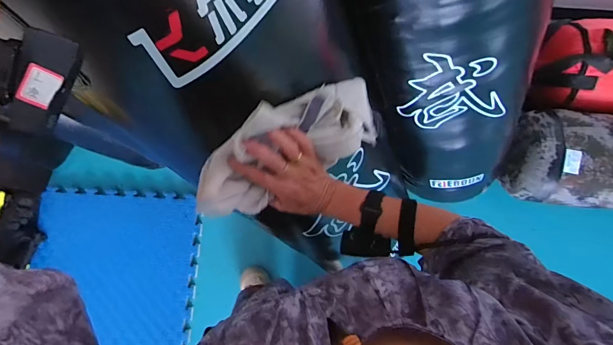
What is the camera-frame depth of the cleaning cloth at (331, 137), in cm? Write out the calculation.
Edge pixels: (196, 197), (367, 94)
Actual size across the view ≈ 26.8 cm
Size in the image = √((367 − 196)² + (197 − 94)²) = 200 px
Focal length ≈ 360 px
Depth = focal length × actual size / size in the image = 360 × 26.8 / 200 = 48.2 cm
